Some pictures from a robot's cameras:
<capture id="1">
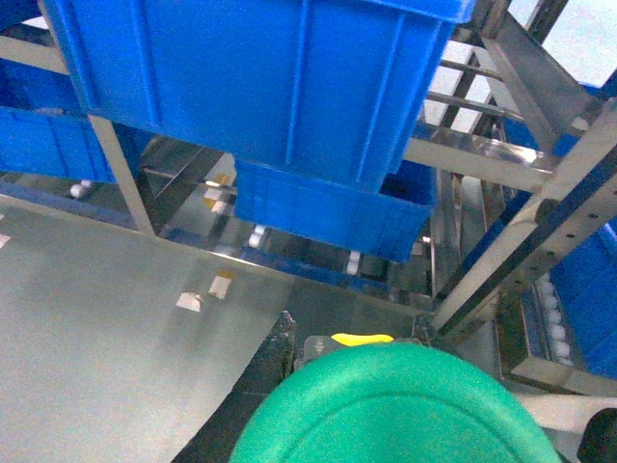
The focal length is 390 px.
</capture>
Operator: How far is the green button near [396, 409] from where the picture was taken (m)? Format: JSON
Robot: {"estimate_m": 0.060}
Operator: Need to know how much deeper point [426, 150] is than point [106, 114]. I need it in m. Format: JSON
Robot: {"estimate_m": 0.100}
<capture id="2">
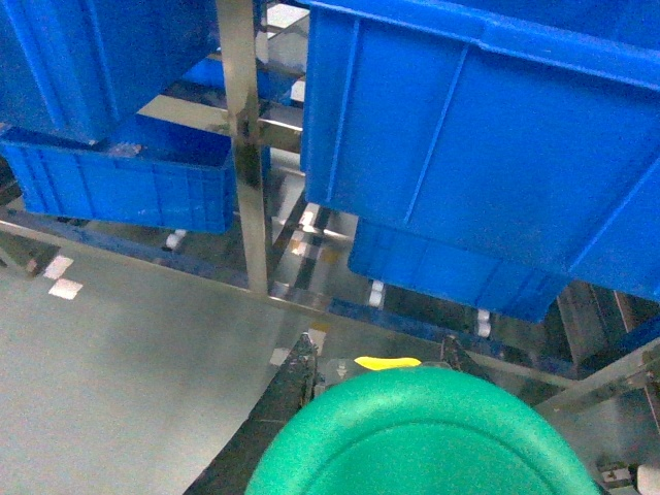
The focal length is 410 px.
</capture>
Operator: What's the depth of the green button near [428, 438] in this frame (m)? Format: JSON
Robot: {"estimate_m": 0.060}
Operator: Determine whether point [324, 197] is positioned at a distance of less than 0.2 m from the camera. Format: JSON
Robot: {"estimate": false}
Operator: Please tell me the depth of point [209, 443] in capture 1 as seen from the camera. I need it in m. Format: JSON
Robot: {"estimate_m": 0.062}
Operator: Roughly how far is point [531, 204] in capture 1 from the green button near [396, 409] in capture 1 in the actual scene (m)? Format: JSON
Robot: {"estimate_m": 0.545}
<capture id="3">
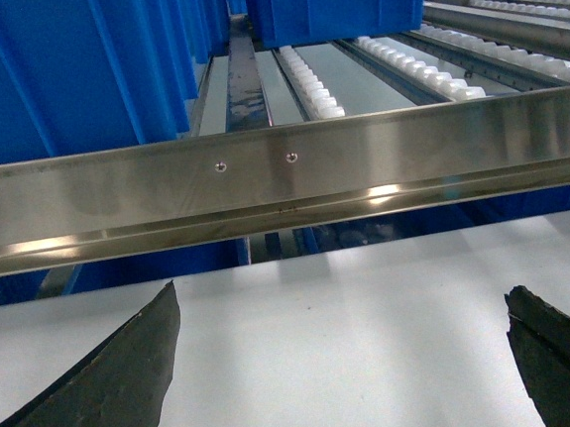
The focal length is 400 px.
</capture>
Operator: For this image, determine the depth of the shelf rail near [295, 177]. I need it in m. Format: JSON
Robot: {"estimate_m": 0.324}
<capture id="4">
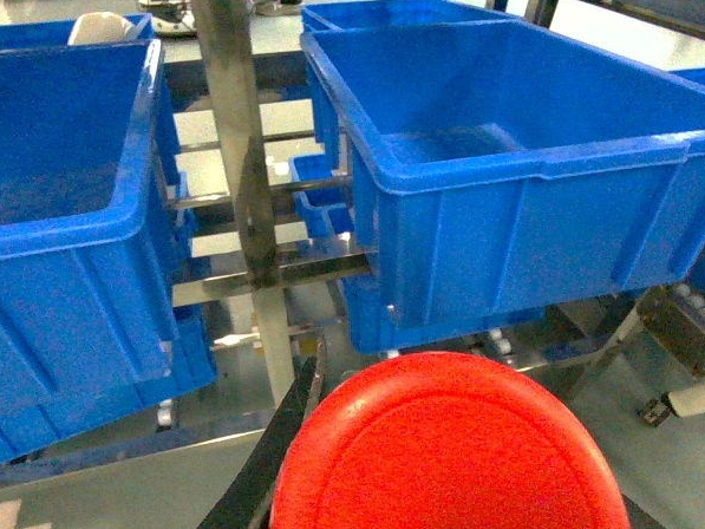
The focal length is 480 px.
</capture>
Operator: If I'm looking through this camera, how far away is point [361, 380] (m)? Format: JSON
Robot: {"estimate_m": 0.064}
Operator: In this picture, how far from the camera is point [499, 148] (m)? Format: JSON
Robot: {"estimate_m": 0.773}
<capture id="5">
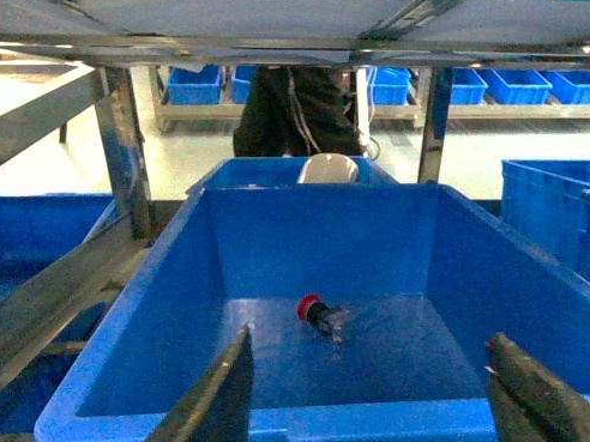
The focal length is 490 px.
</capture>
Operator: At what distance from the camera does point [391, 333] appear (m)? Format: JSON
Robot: {"estimate_m": 0.616}
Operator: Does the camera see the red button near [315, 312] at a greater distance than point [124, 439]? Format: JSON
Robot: {"estimate": true}
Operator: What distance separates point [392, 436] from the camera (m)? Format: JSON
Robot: {"estimate_m": 0.207}
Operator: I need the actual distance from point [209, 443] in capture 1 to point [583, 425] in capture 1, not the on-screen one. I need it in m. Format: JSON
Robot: {"estimate_m": 0.739}
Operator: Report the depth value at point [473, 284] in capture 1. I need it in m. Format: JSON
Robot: {"estimate_m": 0.696}
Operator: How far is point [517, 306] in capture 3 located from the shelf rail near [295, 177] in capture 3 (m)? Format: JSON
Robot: {"estimate_m": 0.241}
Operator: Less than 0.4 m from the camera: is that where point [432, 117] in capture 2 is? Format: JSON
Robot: {"estimate": true}
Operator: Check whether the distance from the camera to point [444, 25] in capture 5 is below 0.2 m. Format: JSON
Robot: {"estimate": false}
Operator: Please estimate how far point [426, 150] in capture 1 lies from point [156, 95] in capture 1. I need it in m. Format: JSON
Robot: {"estimate_m": 0.311}
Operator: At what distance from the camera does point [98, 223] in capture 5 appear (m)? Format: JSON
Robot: {"estimate_m": 1.059}
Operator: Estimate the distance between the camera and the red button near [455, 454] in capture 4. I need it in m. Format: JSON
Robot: {"estimate_m": 0.061}
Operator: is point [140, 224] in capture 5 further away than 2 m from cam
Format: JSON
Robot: {"estimate": false}
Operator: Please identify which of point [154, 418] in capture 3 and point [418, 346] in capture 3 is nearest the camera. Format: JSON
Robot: {"estimate": "point [154, 418] in capture 3"}
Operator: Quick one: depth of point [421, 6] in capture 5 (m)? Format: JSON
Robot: {"estimate_m": 0.332}
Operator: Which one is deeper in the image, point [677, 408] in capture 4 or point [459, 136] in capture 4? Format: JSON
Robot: {"estimate": "point [677, 408] in capture 4"}
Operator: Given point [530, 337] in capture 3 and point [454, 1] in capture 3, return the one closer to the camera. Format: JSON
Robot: {"estimate": "point [530, 337] in capture 3"}
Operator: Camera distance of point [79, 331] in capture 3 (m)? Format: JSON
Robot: {"estimate_m": 0.392}
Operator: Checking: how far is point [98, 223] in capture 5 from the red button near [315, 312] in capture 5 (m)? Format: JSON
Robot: {"estimate_m": 0.636}
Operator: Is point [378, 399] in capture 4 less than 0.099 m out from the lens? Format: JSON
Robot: {"estimate": true}
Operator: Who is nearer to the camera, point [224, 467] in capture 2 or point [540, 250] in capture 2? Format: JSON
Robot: {"estimate": "point [224, 467] in capture 2"}
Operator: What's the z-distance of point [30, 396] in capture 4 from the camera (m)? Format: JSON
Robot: {"estimate_m": 0.364}
